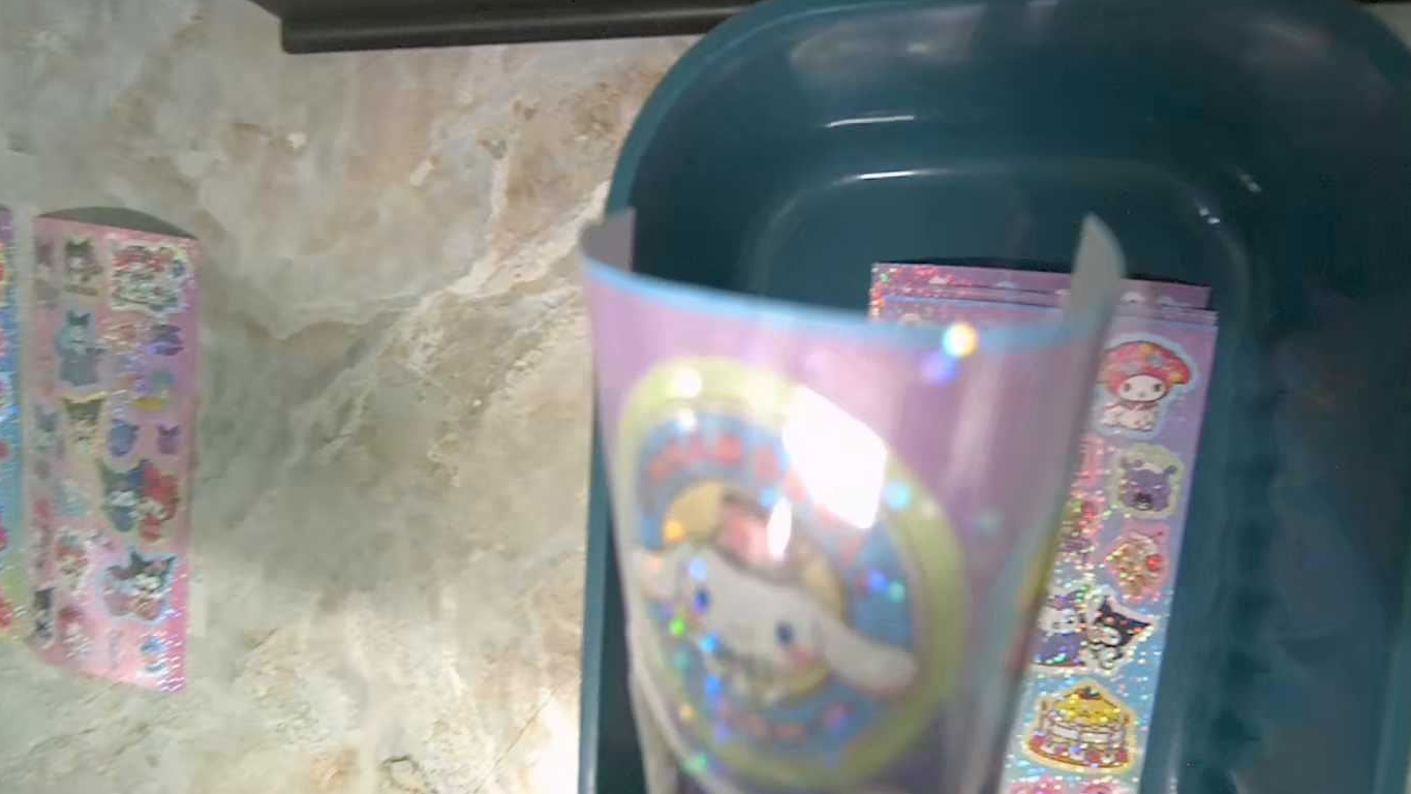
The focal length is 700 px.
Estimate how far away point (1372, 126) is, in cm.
13.1
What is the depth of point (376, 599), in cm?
25.7
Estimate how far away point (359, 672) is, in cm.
26.3
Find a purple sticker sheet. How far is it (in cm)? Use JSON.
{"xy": [115, 295], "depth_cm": 26.9}
